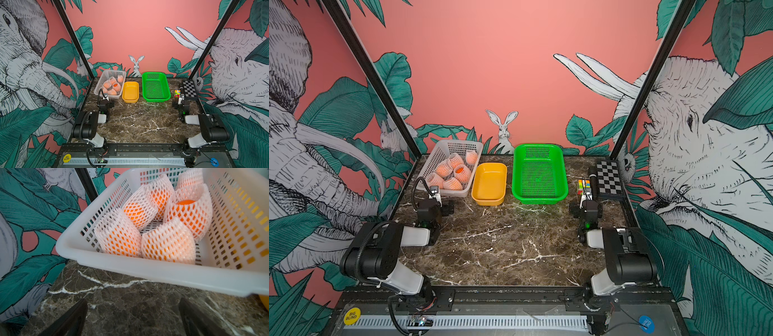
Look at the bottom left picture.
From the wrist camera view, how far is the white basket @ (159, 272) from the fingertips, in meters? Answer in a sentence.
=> The gap between the jaw tips and the white basket @ (159, 272) is about 0.046 metres.
